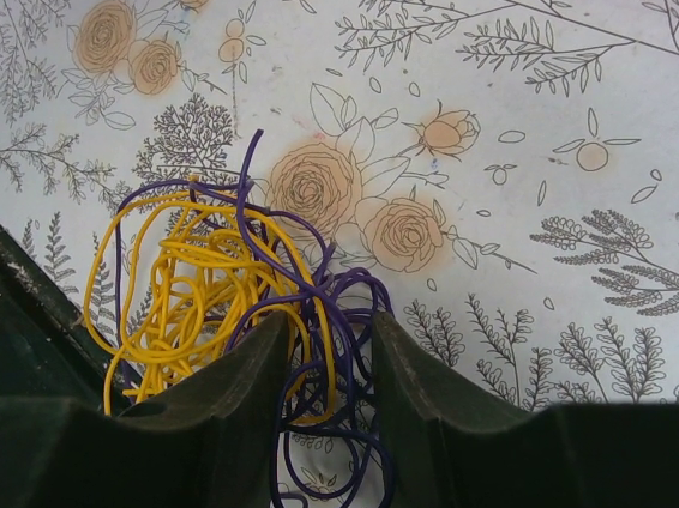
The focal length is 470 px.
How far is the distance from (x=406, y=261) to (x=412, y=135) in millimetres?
46

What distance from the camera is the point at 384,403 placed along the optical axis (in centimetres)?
10.8

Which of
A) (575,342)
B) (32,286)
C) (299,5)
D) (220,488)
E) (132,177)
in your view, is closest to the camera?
(220,488)

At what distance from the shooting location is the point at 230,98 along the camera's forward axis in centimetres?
20.3

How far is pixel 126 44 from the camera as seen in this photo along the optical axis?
0.753 feet

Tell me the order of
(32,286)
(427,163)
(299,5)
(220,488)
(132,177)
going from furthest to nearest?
(32,286) → (132,177) → (299,5) → (427,163) → (220,488)

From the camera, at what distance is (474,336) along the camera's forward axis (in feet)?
0.512

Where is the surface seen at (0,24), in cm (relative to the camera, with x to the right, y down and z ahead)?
(-19.5, -13.2, 26.8)

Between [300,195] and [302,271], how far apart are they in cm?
4.4

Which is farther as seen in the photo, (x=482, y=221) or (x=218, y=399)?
(x=482, y=221)

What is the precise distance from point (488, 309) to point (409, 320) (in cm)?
2.7

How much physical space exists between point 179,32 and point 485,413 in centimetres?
21.7

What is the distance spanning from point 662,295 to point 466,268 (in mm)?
57

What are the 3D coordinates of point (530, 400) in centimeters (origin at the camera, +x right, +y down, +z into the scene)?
(6.0, 4.6, 14.8)

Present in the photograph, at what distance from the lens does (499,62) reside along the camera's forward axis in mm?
164

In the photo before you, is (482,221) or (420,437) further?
(482,221)

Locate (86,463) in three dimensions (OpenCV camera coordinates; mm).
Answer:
(-19, 16, 35)

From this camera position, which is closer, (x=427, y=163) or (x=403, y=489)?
(x=403, y=489)

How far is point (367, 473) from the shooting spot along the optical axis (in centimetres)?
16.3

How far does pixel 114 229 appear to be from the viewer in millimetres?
217

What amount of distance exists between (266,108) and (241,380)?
13.6 centimetres

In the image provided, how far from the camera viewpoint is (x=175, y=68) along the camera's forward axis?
0.710 ft

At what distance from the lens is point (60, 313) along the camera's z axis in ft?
0.774
